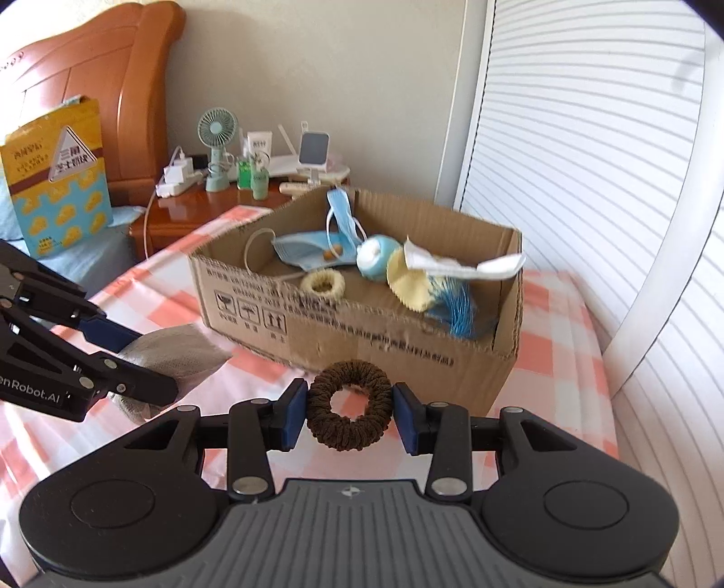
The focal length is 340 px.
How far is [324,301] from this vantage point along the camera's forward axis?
8.18 inches

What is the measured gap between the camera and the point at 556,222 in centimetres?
47.0

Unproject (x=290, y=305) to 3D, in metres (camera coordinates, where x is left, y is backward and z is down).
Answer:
(0.042, -0.222, -0.002)

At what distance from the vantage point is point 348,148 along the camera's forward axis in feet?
2.928

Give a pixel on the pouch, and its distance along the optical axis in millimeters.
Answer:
(181,357), 161 millimeters

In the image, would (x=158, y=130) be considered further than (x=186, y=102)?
No

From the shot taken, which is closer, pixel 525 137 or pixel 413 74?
pixel 525 137

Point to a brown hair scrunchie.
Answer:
(349, 410)

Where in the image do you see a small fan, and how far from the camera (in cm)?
(217, 135), 68.4 cm

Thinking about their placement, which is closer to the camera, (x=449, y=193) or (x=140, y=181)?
(x=140, y=181)

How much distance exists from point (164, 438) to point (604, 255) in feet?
1.605

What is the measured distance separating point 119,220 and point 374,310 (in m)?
0.765

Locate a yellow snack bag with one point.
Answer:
(59, 171)

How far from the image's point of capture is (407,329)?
0.194 m

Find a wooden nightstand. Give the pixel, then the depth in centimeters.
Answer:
[199,204], 67.5 centimeters

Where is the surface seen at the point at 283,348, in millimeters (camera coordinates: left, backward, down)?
(53, -252, 30)

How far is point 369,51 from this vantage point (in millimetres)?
715

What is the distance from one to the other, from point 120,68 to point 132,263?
55.3cm

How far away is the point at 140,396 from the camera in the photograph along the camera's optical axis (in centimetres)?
14.2

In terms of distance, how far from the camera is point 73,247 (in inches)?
21.22

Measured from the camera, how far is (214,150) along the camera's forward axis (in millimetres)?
706

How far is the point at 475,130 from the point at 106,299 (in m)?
0.914
